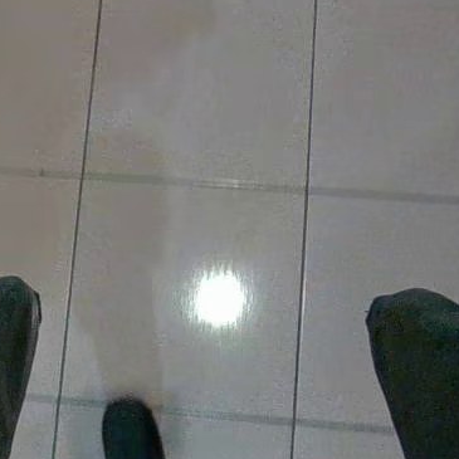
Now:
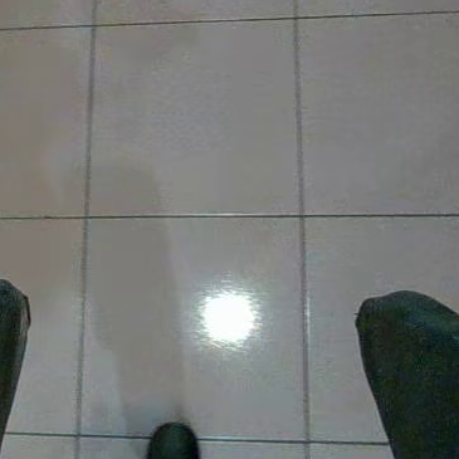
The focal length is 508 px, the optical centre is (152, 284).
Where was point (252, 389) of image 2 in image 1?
[241, 366]
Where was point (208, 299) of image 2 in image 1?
[202, 271]
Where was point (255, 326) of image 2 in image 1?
[249, 301]
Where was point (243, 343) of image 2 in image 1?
[235, 318]
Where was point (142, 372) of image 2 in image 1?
[130, 342]
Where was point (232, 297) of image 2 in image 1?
[227, 270]
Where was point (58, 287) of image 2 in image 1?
[48, 248]
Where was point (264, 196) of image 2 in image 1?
[269, 169]
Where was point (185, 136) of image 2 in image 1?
[191, 100]
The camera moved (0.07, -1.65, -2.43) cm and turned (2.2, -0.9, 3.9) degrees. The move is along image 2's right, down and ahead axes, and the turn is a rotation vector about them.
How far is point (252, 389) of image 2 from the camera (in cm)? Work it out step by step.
Same point in image 1: (241, 366)
Lens distortion: small
With the camera's turn undone = (241, 366) rotated by (-2.2, 0.9, -3.9) degrees = (256, 380)
Parallax in y = 380 - 389 = -9 px, too small to triangulate
Depth ≈ 65.4 cm
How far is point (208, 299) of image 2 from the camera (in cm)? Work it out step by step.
Same point in image 1: (202, 271)
Lens distortion: small
With the camera's turn undone = (202, 271) rotated by (-2.2, 0.9, -3.9) degrees = (210, 287)
Parallax in y = 287 - 299 = -12 px
Pixels from centre = 287 - 284 = 3 px
Depth = (focal length × move down - pixels from centre × move ahead) / parallax = (508 × (-1.65) - 3 × (-2.43)) / (-12) = (-838.2 - (-7.29)) / (-12) = -830.91 / (-12) = 69.2 cm
